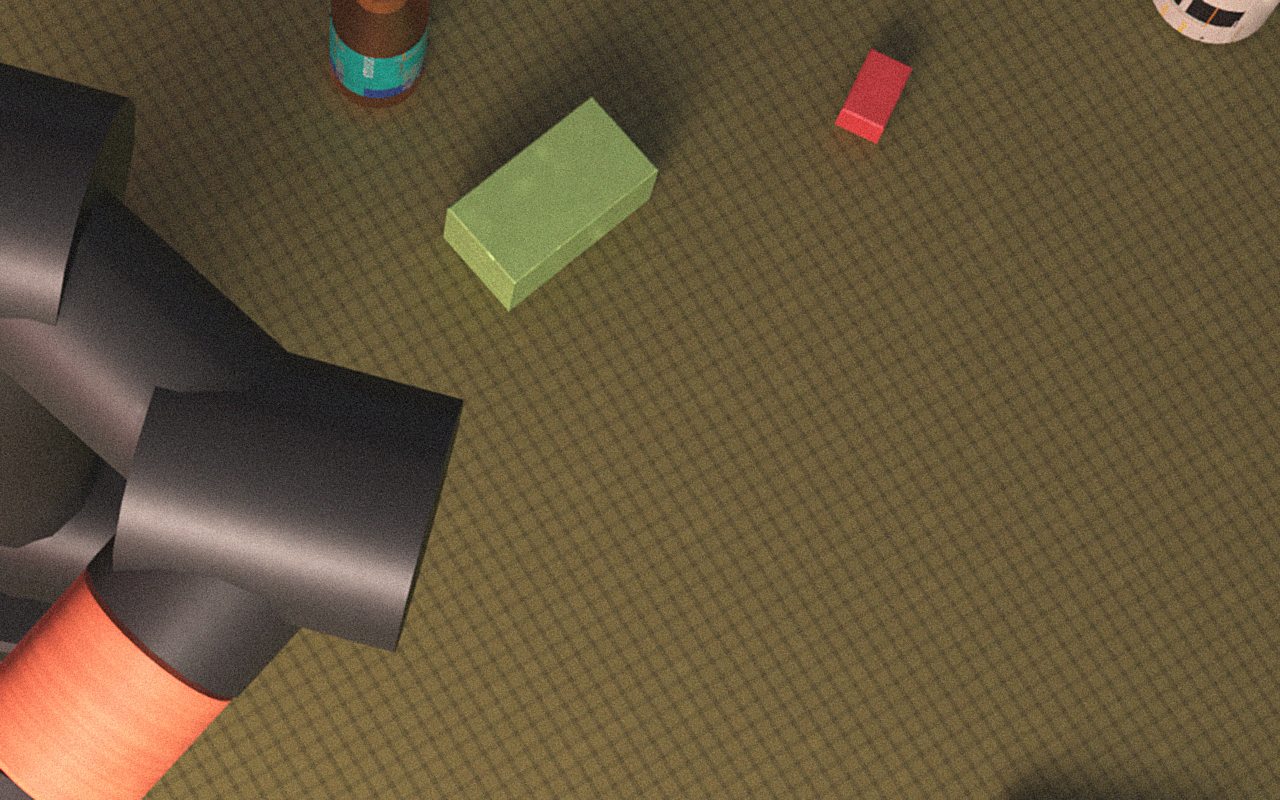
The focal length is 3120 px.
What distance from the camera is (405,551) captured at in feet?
3.608

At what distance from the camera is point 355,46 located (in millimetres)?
1584

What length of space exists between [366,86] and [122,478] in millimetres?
296

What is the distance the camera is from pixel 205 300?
1.119m

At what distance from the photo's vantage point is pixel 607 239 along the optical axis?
1.650 metres

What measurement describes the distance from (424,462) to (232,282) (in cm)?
54.0

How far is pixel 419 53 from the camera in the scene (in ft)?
5.293

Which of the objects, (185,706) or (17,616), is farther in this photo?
(17,616)

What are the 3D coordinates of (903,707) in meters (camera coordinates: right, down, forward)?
(0.135, 0.157, 1.595)

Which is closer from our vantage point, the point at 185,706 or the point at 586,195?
the point at 185,706

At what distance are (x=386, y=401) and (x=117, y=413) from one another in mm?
95

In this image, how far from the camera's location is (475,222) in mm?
1596

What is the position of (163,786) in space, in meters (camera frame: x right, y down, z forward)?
(-0.236, 0.191, 1.544)

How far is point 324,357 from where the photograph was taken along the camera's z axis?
5.298 ft

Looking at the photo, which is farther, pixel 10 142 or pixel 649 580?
pixel 649 580

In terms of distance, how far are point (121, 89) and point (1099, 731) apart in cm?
61.1

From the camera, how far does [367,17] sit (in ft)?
5.138

